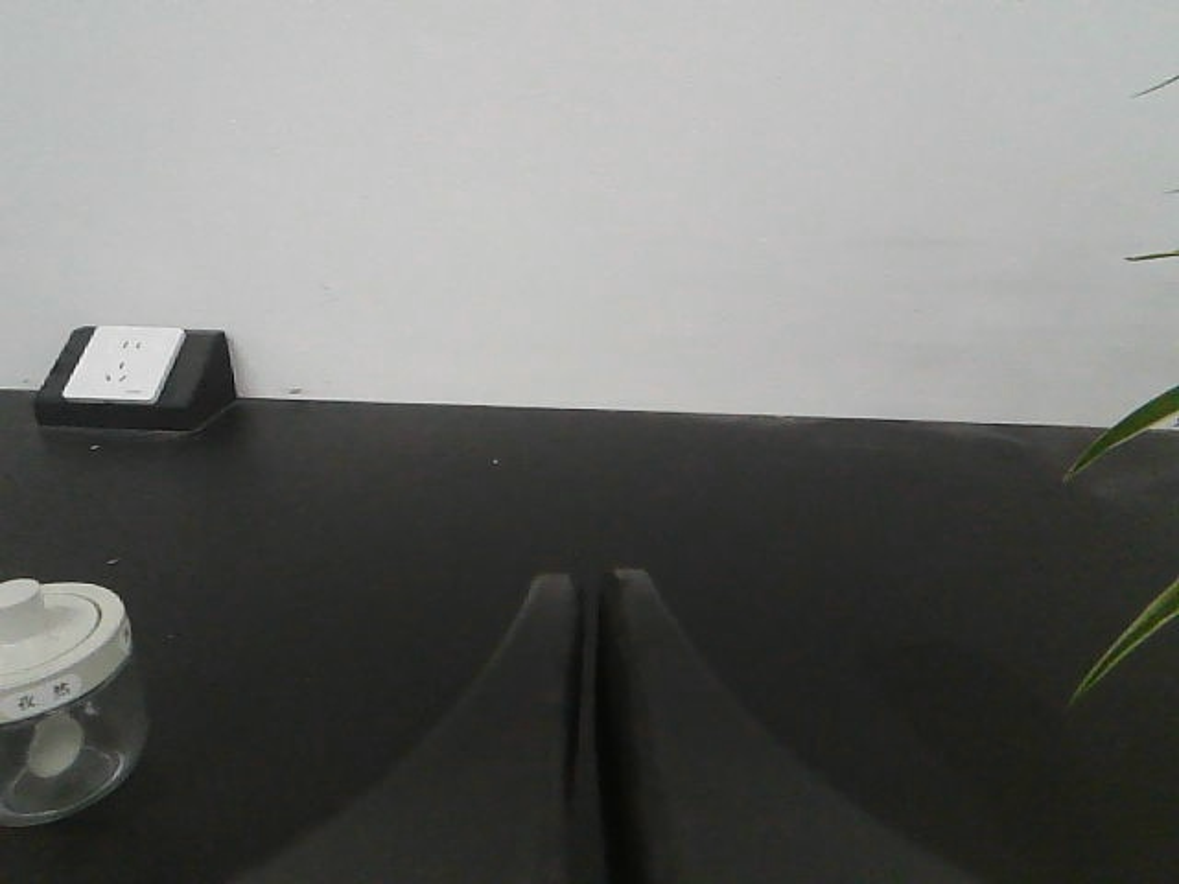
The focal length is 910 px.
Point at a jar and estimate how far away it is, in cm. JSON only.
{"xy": [54, 700], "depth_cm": 38.4}
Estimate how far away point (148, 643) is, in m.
0.534
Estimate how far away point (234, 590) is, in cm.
58.5
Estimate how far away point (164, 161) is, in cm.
81.7
